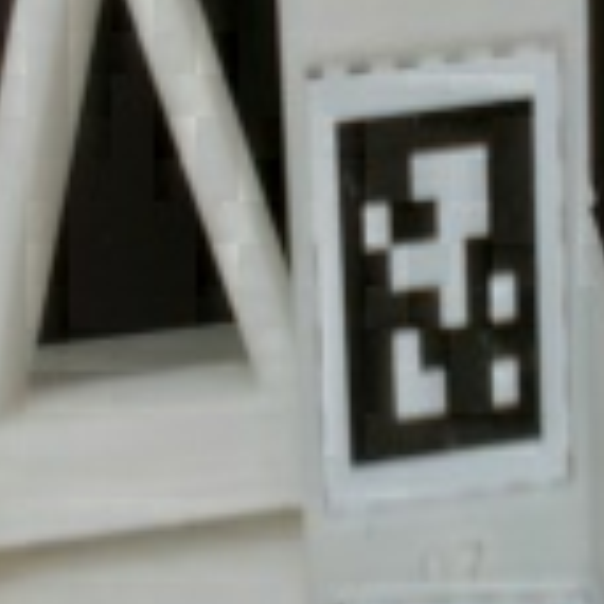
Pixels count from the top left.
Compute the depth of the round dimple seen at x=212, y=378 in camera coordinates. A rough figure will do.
round dimple not found
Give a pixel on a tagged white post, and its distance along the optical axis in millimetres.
x=442, y=267, 85 mm
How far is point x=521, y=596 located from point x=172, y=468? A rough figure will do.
roughly 40 mm
